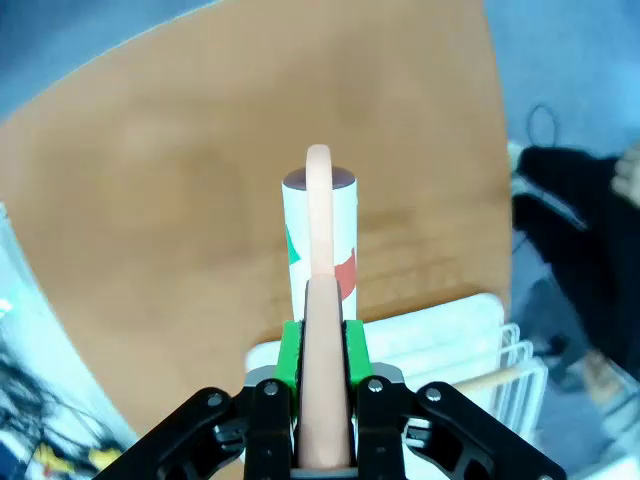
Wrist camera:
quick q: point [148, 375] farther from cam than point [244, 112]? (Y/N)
Y
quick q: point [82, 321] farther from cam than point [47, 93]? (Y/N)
Y
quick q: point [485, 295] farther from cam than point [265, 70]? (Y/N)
Y
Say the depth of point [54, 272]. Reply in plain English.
Approximately 37.9 cm.
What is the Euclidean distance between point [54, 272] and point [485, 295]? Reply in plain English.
Around 54.4 cm, point to point.
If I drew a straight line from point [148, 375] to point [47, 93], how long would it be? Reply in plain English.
It comes to 38.6 cm.
